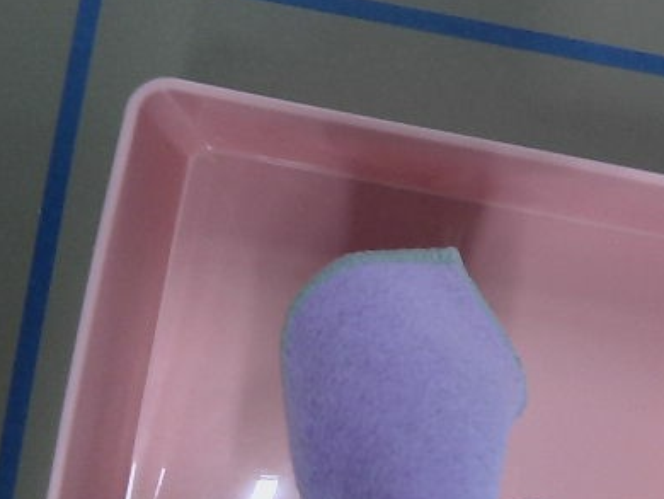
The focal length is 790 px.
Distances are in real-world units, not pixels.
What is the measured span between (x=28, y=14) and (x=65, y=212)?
0.336 ft

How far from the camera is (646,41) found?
1.412 feet

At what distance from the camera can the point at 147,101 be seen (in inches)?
11.66

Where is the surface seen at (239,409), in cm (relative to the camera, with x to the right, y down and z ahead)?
(-4.7, 8.1, 39.8)

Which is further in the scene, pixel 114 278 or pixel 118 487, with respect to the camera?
pixel 118 487

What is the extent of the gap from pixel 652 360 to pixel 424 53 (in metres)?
0.20

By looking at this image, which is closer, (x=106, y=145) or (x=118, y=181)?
(x=118, y=181)

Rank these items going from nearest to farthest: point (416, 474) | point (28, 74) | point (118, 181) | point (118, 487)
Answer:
1. point (416, 474)
2. point (118, 181)
3. point (118, 487)
4. point (28, 74)

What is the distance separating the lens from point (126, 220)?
30.9 cm

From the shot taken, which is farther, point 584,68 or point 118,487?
point 584,68

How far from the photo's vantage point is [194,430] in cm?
39.6

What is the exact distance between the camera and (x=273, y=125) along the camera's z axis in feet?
1.06

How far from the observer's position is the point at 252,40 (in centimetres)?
41.3

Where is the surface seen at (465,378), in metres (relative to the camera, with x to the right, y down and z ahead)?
(0.033, 0.032, 0.191)

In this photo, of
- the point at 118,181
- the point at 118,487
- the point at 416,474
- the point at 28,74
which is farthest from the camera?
the point at 28,74

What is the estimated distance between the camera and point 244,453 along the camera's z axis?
397mm

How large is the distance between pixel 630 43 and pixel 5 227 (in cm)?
34.5

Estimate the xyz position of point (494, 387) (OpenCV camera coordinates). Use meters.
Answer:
(0.041, 0.035, 0.197)

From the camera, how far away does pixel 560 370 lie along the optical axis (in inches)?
16.00

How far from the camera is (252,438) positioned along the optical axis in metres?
0.40

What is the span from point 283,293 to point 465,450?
8.93 inches

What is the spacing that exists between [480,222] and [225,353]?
0.482ft

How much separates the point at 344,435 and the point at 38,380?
261 millimetres
